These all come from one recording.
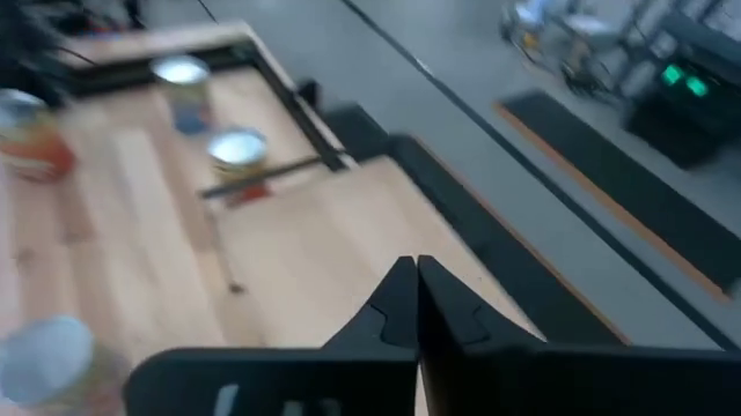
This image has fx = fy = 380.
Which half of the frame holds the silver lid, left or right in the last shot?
left
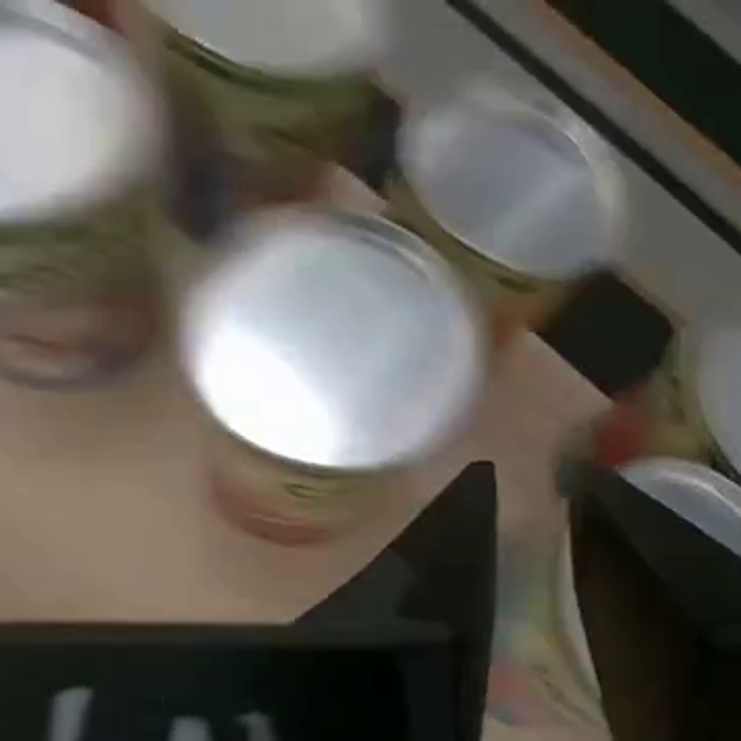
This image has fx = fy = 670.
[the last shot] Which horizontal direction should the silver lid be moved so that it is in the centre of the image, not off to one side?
left
